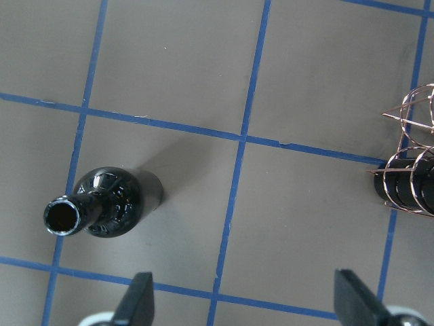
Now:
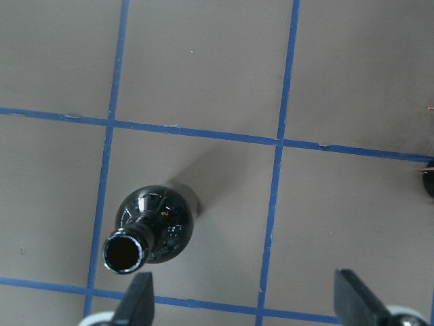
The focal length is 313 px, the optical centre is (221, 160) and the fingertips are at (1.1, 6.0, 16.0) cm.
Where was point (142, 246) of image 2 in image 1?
[80, 213]
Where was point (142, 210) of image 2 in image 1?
[96, 187]
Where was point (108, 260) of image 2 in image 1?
[49, 221]
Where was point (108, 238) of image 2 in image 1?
[51, 202]
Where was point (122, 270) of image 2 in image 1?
[60, 233]
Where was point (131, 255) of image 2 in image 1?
[70, 220]
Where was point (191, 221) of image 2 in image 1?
[143, 202]
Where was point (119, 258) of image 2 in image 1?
[58, 221]
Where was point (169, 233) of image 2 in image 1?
[120, 211]
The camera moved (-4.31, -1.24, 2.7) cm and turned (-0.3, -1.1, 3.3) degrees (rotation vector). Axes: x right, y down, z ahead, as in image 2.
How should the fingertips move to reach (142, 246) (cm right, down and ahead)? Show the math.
In image 1: (80, 213)
Lens distortion: small
Without the rotation = (80, 213) rotated by (0.3, 1.1, -3.3) degrees = (90, 219)
Disparity in x = 90 − 142 = -52 px
Pixels from centre = 90 − 221 = -131 px
Depth = (focal length × move right − pixels from centre × move ahead) / disparity = (313 × (-4.31) − (-131) × 2.7) / (-52) = (-1349.03 − (-353.7)) / (-52) = -995.33 / (-52) = 19.1 cm
Right of the camera = (x − centre x) × depth / focal length = (142 − 221) × 19.1 / 313 = -4.8 cm
Down from the camera = (y − centre y) × depth / focal length = (246 − 160) × 19.1 / 313 = 5.2 cm
From the fingertips = (right, down, depth) − fingertips = (-4.8, 5.2, 19.1) − (1.1, 6.0, 16.0) = (-5.9, -0.8, 3.1) cm
Would closing now pinch that exact spot? no
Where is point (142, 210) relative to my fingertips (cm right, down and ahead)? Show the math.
In image 1: (96, 187)
Lens distortion: small
Without the rotation = (96, 187) rotated by (0.3, 1.1, -3.3) degrees = (105, 192)
Disparity in x = 105 − 142 = -37 px
Pixels from centre = 105 − 221 = -116 px
Depth = (focal length × move right − pixels from centre × move ahead) / disparity = (313 × (-4.31) − (-116) × 2.7) / (-37) = (-1349.03 − (-313.2)) / (-37) = -1035.83 / (-37) = 28.0 cm
Right of the camera = (x − centre x) × depth / focal length = (142 − 221) × 28.0 / 313 = -7.1 cm
Down from the camera = (y − centre y) × depth / focal length = (210 − 160) × 28.0 / 313 = 4.5 cm
From the fingertips = (right, down, depth) − fingertips = (-7.1, 4.5, 28.0) − (1.1, 6.0, 16.0) = (-8.2, -1.5, 12.0) cm
Would closing now pinch that exact spot? no
